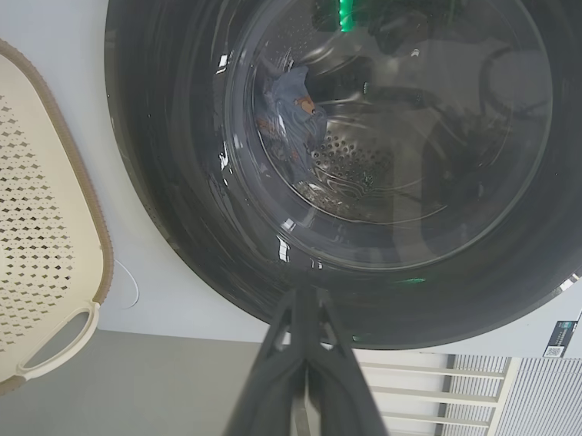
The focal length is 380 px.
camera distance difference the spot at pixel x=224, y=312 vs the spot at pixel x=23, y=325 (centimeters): 10.2
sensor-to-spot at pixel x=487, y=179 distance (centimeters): 36.0
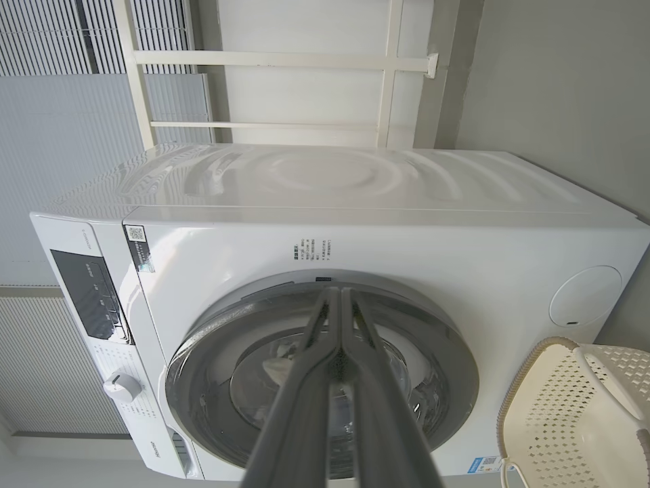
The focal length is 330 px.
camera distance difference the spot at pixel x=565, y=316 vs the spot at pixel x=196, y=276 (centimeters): 6.8
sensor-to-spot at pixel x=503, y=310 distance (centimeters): 46.3
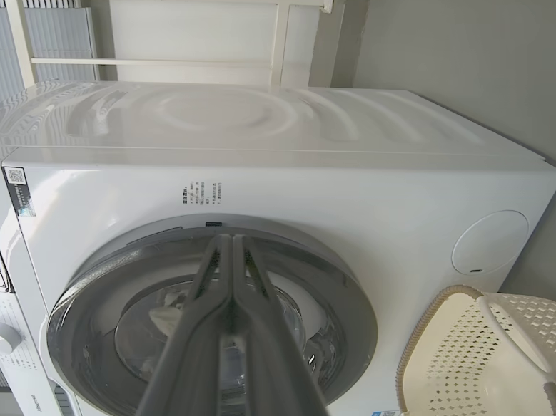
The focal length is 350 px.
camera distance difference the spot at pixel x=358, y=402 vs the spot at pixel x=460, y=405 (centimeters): 13.0
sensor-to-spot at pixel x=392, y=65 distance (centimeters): 86.7
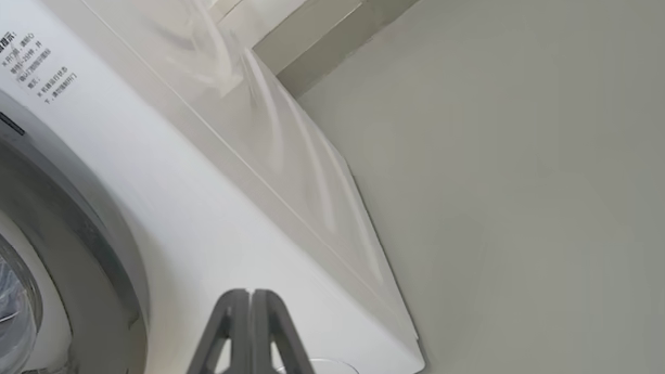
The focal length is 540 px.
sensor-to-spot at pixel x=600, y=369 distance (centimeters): 46.6
